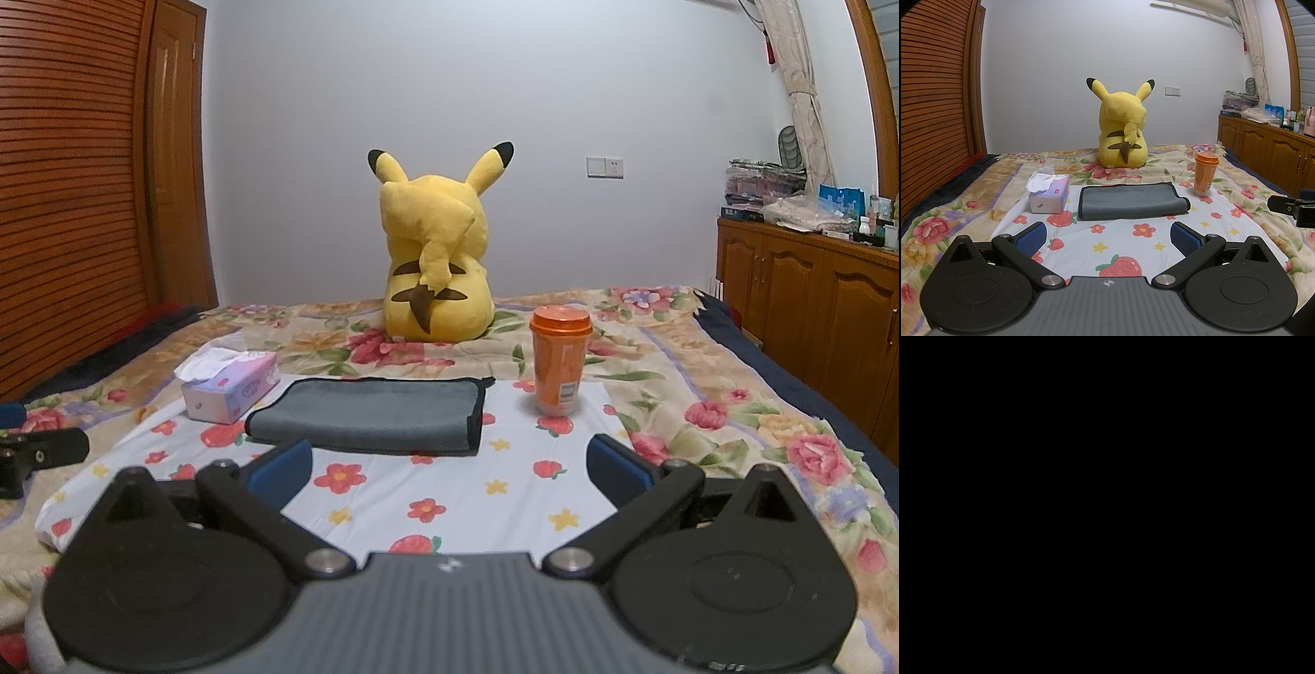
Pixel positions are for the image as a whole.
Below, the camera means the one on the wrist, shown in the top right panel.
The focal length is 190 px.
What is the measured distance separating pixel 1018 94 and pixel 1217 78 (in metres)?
2.099

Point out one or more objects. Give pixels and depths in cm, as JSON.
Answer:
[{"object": "wooden cabinet", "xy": [1263, 144], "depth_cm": 121.4}]

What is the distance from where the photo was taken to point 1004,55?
4.668ft

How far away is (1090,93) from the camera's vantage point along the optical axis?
1.690m

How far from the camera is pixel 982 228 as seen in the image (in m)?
0.422

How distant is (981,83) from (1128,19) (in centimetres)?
163.5

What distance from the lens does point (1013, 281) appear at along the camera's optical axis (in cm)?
5.3

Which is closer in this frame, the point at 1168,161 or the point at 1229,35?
the point at 1168,161

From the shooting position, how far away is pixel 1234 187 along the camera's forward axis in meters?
0.683

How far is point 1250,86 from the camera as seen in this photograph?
1.586m

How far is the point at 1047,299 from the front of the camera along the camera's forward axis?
0.048m

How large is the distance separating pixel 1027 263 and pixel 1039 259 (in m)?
0.313

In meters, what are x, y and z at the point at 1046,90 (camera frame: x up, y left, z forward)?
(0.840, 0.610, 1.635)

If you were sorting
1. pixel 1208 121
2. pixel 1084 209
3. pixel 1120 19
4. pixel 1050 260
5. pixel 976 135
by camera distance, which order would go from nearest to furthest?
pixel 1050 260 → pixel 1084 209 → pixel 976 135 → pixel 1120 19 → pixel 1208 121

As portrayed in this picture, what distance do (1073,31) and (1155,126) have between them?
4.195 feet

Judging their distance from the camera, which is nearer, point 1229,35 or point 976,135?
point 976,135

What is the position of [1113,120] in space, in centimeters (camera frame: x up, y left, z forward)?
(26.1, -1.5, 83.6)

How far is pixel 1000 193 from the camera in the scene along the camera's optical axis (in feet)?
2.014
